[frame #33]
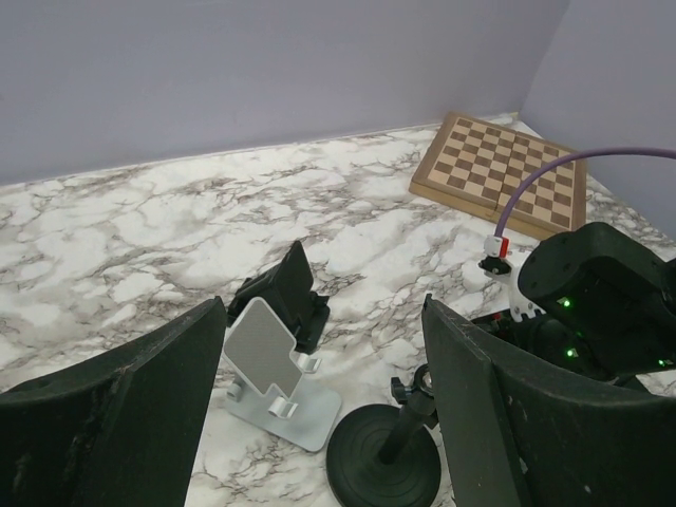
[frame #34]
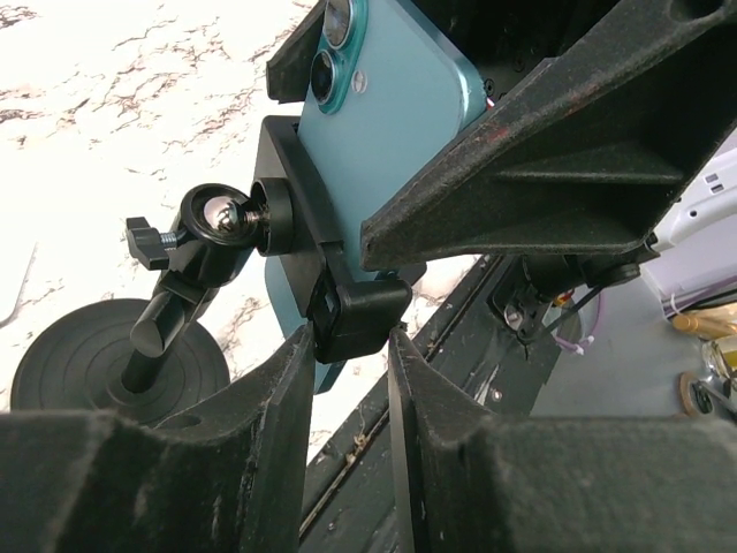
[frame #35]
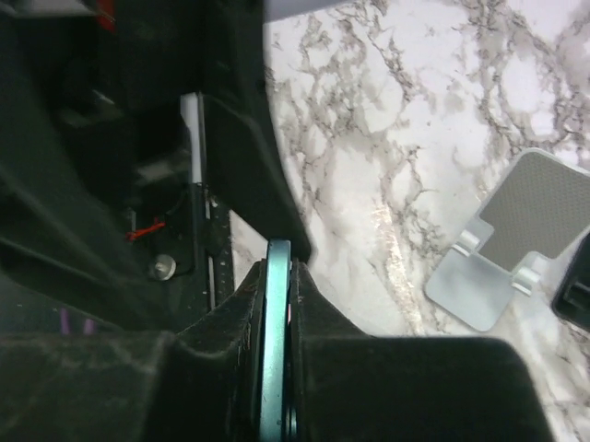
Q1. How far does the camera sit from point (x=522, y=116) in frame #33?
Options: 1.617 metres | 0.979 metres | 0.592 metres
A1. 0.979 metres

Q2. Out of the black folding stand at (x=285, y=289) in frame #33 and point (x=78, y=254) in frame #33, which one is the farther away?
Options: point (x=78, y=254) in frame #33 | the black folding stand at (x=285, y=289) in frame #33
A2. point (x=78, y=254) in frame #33

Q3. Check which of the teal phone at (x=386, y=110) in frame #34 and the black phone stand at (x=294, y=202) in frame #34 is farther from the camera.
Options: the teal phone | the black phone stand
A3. the black phone stand

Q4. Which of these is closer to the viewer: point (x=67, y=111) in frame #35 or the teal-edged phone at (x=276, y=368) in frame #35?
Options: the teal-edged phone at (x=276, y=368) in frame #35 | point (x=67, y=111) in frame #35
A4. the teal-edged phone at (x=276, y=368) in frame #35

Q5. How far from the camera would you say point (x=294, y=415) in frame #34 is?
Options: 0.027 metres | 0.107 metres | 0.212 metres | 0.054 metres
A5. 0.107 metres

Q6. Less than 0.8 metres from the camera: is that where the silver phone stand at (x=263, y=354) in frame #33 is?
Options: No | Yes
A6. Yes

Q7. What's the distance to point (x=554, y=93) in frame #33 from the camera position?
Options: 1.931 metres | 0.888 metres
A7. 0.888 metres

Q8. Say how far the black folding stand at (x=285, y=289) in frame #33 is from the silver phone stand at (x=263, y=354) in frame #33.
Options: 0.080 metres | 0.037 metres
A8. 0.080 metres

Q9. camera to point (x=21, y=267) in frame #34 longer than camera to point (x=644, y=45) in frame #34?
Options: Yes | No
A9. Yes

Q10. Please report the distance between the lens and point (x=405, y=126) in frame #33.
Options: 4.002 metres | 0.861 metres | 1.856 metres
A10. 0.861 metres

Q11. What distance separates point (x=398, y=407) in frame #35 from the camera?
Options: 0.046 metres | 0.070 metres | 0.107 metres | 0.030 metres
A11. 0.030 metres

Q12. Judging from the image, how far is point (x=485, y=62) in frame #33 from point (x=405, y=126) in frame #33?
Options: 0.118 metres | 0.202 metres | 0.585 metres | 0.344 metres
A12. 0.202 metres

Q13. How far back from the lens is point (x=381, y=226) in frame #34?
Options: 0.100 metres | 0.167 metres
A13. 0.100 metres

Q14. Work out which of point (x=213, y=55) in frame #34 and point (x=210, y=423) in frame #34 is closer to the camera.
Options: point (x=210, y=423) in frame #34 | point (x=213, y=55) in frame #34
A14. point (x=210, y=423) in frame #34

